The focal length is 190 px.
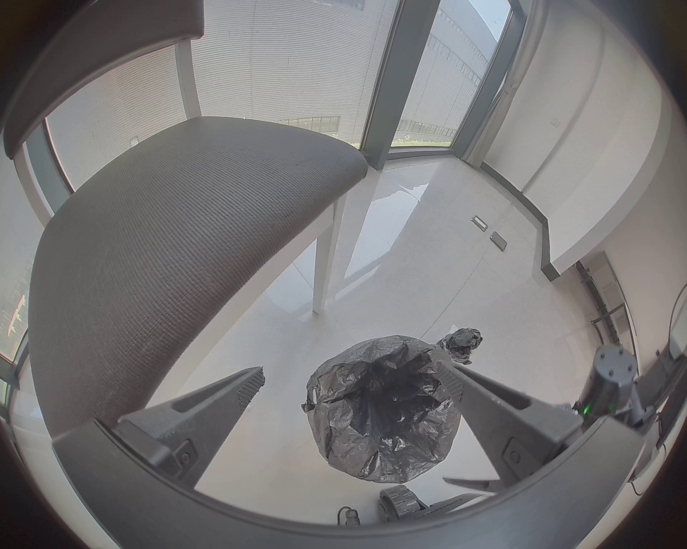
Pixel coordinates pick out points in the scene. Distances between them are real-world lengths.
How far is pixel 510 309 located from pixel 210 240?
41.75 inches

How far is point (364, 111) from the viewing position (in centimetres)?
83.3

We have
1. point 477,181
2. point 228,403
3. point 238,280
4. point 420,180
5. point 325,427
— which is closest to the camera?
point 228,403

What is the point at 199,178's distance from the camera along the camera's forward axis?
0.329 feet

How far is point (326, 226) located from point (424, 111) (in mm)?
1592

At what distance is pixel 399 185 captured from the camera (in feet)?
3.309

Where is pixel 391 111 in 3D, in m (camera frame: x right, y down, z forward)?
(0.258, -0.863, 0.759)

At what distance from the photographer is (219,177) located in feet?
0.338

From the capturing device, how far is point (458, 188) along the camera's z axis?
1214 mm

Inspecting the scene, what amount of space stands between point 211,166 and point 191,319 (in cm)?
11.4

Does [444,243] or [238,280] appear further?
[444,243]

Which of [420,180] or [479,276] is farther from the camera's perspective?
[420,180]

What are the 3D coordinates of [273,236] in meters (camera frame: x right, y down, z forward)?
(-0.040, -0.023, 0.103)

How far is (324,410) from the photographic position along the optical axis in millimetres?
212

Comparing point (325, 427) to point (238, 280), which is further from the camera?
point (325, 427)

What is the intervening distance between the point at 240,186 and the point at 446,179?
159.0 centimetres

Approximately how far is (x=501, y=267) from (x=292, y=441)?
3.874 ft

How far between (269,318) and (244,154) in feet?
1.489

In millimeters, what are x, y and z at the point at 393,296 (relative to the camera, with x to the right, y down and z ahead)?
(168, 71, 609)

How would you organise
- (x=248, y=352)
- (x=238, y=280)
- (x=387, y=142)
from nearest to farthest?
(x=238, y=280) → (x=248, y=352) → (x=387, y=142)

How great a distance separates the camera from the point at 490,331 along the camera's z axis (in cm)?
60.0

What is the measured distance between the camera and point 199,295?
7.4 centimetres

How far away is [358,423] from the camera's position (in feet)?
0.760
